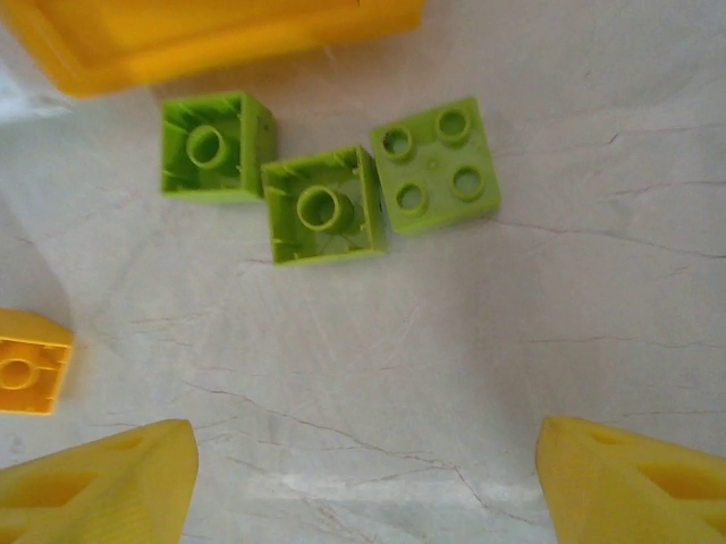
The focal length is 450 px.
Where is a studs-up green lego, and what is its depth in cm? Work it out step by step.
Position in the image: (432, 155)
Edges: (421, 114), (450, 223)
Apparent size = sqrt((450 - 421)^2 + (223 - 114)^2) = 113 px
Physical size ≈ 3.2 cm
Distance = focal length * physical size / apparent size = 450 * 3.2 / 113 = 12.7 cm
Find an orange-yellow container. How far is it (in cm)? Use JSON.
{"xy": [96, 45], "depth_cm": 13.3}
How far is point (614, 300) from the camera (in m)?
0.130
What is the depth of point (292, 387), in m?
0.159
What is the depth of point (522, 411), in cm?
13.7
